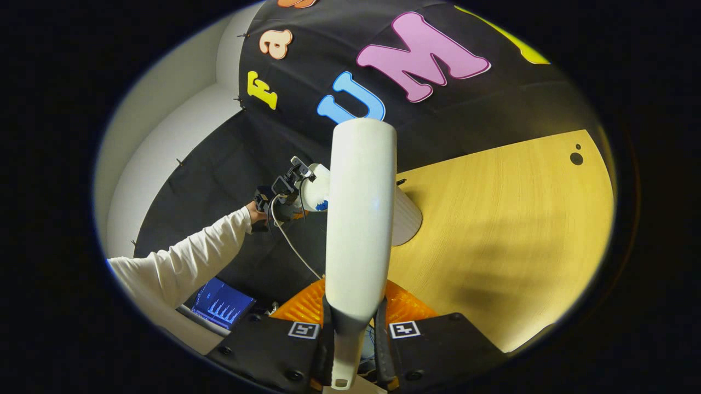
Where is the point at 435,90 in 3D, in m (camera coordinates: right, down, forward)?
(0.388, -0.584, 0.583)

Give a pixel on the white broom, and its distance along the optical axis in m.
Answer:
(359,219), 0.086 m

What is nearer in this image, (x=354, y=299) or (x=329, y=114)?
(x=354, y=299)

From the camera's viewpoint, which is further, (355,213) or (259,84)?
(259,84)

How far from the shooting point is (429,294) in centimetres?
44.6

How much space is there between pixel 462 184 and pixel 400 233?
14.78 inches

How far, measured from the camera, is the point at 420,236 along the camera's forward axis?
672 mm

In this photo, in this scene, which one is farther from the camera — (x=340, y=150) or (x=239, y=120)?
(x=239, y=120)

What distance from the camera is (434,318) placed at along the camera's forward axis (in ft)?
0.198

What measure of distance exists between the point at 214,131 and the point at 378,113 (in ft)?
6.380

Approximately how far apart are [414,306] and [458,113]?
88.8 cm

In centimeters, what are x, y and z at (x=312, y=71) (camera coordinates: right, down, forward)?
(-25.5, -96.3, 82.0)

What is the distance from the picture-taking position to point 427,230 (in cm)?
66.0

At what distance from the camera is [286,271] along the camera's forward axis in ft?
4.325

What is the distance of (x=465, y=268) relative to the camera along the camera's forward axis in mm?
414

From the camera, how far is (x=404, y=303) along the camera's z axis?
0.289ft

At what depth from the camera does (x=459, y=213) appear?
0.583m
